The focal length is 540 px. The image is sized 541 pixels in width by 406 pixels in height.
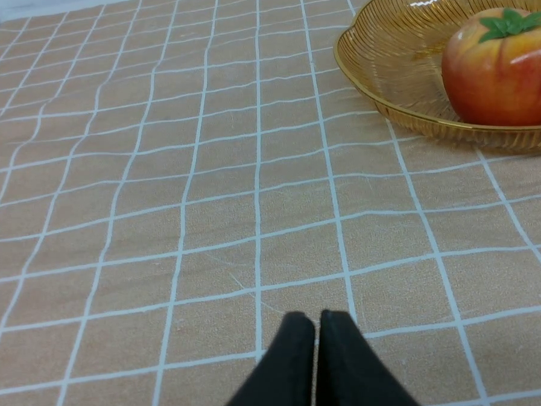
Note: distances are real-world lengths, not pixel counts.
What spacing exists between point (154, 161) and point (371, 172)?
164 millimetres

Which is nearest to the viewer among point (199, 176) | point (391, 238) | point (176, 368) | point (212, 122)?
point (176, 368)

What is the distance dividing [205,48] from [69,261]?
0.285 metres

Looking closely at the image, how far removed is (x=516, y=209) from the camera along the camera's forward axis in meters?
0.300

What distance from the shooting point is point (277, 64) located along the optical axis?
49.5cm

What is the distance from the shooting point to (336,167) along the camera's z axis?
36.0cm

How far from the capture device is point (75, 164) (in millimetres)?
428

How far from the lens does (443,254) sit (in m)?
0.284

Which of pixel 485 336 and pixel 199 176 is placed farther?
pixel 199 176

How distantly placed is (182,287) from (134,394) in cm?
6.5

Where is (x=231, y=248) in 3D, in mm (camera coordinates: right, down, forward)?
(-23, 27, 323)

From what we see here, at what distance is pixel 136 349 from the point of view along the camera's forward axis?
282 mm

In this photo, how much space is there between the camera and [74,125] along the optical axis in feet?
1.575

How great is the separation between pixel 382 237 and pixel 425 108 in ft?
0.445

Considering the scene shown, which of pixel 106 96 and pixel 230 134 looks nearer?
pixel 230 134

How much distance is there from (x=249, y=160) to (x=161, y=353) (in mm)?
160

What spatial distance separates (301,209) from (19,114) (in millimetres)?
317

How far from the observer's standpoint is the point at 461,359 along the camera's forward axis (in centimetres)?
23.8

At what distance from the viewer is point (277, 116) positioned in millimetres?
428

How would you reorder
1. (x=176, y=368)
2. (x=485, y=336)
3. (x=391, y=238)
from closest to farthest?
(x=485, y=336)
(x=176, y=368)
(x=391, y=238)

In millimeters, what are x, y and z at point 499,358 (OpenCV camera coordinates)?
(101, 69, 234)

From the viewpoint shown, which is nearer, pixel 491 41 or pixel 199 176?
pixel 491 41

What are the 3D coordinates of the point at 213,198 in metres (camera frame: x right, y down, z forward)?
(-0.038, -0.003, 0.363)
